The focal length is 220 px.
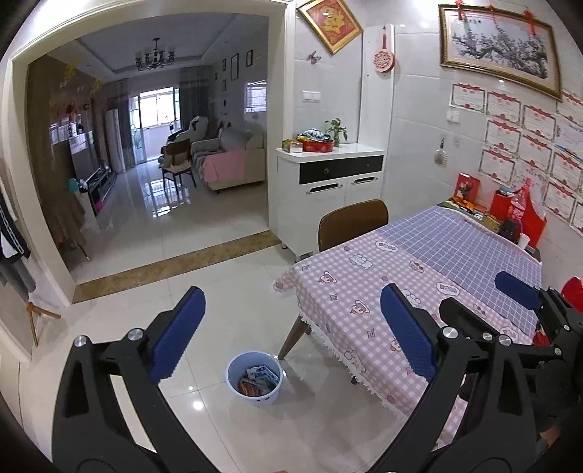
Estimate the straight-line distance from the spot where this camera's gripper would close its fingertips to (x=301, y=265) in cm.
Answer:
60.4

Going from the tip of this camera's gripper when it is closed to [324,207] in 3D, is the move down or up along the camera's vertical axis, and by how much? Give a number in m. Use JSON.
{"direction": "up", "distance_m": 0.165}

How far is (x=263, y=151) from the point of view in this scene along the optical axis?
312.1cm

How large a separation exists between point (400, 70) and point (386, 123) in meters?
0.507

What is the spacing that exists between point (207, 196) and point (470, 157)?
310.1 cm

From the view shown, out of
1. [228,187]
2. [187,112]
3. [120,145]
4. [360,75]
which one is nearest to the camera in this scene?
[360,75]

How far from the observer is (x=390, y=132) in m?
1.702

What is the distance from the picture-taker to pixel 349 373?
1002 mm

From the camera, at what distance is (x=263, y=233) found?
224.3 centimetres

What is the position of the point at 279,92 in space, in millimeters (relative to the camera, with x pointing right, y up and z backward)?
(-107, 994, -1488)

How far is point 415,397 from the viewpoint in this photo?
1.055ft

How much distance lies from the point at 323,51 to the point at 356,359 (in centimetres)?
196.7

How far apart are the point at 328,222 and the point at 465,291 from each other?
0.590 m

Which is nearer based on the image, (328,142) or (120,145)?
(328,142)

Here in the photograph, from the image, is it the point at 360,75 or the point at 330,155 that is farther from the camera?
the point at 360,75

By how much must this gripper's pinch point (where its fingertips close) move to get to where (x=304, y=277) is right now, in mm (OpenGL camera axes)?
(35, -130, -548)

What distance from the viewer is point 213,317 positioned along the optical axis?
4.304 feet

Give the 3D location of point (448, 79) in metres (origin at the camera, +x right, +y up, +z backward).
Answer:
(1.114, 1.044, -1.065)

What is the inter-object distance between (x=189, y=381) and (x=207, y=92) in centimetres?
651.5

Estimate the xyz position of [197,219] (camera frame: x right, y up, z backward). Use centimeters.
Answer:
(-112.4, 6.0, -246.3)

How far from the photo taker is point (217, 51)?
3.553 m

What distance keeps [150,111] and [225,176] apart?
411.7 centimetres

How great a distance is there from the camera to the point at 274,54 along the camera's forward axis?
4.543ft

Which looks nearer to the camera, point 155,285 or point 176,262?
point 155,285

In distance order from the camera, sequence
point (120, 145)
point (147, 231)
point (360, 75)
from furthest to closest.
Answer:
point (120, 145)
point (147, 231)
point (360, 75)

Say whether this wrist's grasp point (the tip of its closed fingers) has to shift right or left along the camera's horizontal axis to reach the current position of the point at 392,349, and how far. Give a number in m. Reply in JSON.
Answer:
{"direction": "right", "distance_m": 0.242}

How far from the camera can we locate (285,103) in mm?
1488
